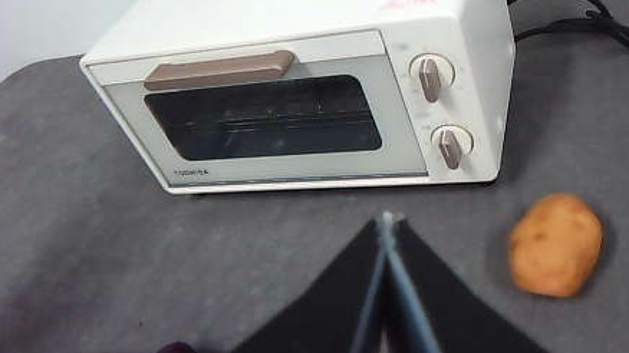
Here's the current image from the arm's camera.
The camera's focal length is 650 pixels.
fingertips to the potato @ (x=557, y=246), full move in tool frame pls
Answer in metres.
Right by 0.123 m, down by 0.195 m, forward by 0.293 m
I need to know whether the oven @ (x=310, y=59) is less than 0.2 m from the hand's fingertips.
No
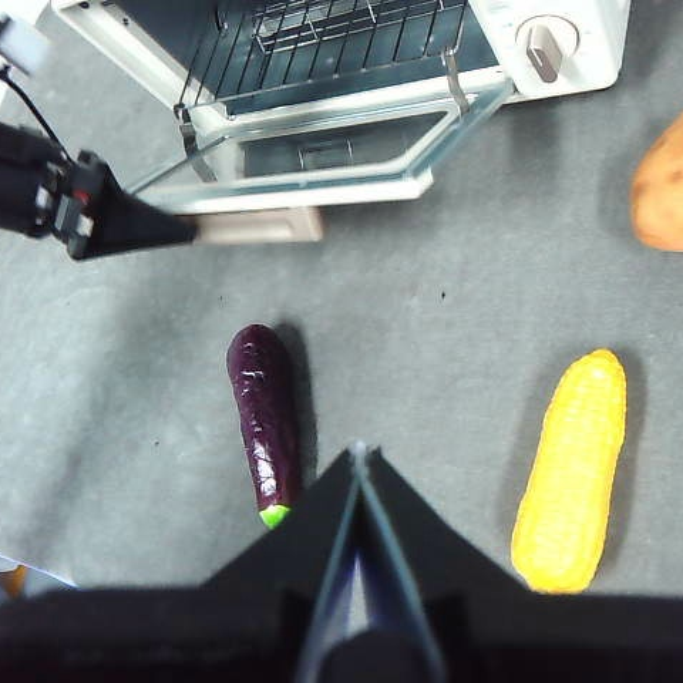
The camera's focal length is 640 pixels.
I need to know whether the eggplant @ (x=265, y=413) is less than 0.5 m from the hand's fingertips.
Yes
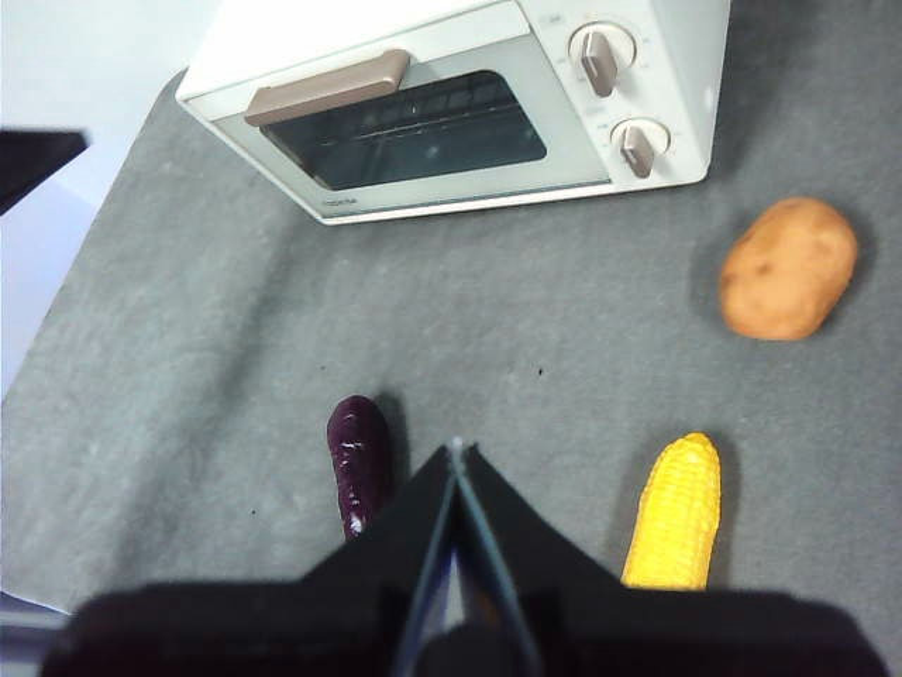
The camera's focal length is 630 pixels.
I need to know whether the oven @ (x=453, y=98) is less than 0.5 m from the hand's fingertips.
Yes
